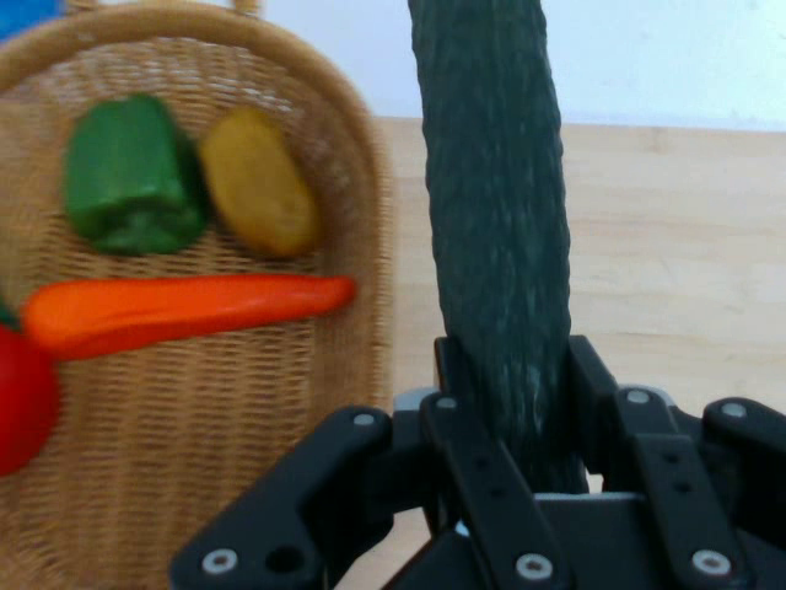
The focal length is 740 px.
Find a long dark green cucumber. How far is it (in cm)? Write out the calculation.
Location: (498, 208)
Edge pixels: (434, 252), (568, 239)
Apparent size = sqrt((568 - 434)^2 + (252 - 239)^2) = 135 px
Actual size ≈ 3.3 cm
Depth = focal length * actual size / apparent size = 740 * 3.3 / 135 = 18.1 cm
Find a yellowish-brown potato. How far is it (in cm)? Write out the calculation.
Location: (256, 183)
Edge pixels: (223, 117), (292, 257)
Apparent size = sqrt((292 - 223)^2 + (257 - 117)^2) = 156 px
Actual size ≈ 8.7 cm
Depth = focal length * actual size / apparent size = 740 * 8.7 / 156 = 41.3 cm
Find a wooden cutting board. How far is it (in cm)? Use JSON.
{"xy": [674, 271], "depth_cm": 45.2}
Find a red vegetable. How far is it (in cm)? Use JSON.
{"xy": [23, 401], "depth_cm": 37.5}
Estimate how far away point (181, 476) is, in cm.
39.9
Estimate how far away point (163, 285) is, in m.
0.41
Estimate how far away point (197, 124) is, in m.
0.46
